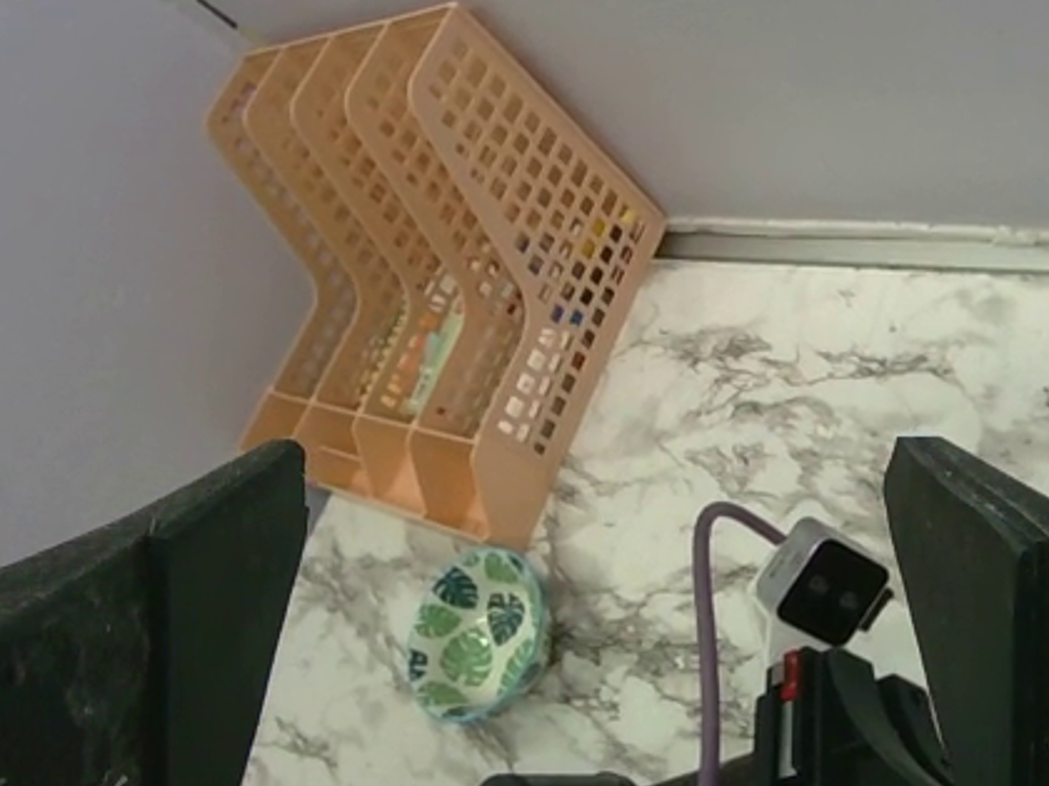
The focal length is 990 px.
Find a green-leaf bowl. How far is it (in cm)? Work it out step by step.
Position in the image: (478, 635)
Endpoints: (478, 547), (478, 717)
Size in pixels = 717 - 547 = 170 px
Physical size ≈ 11.9 cm
Depth = focal length * physical size / size in pixels = 990 * 11.9 / 170 = 69.3 cm
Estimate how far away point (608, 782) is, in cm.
39.2
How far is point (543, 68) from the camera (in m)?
0.737
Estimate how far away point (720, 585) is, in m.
0.654
